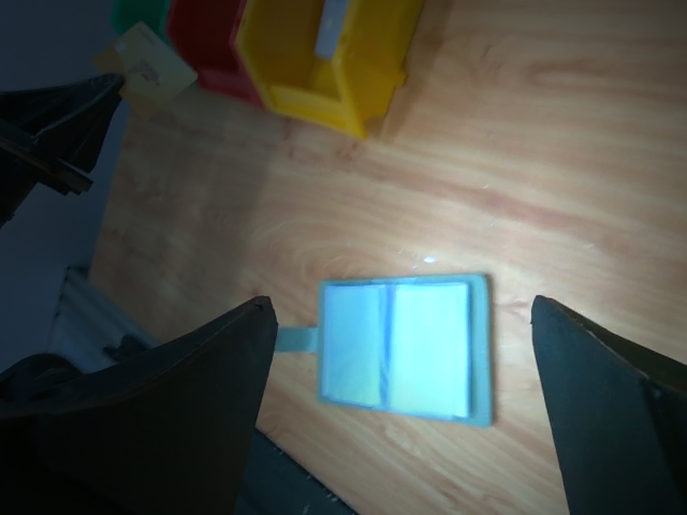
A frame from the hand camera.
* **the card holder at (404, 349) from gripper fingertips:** 201 millimeters
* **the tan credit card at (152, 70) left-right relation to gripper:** Left
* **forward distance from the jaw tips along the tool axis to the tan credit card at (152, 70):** 259 millimeters
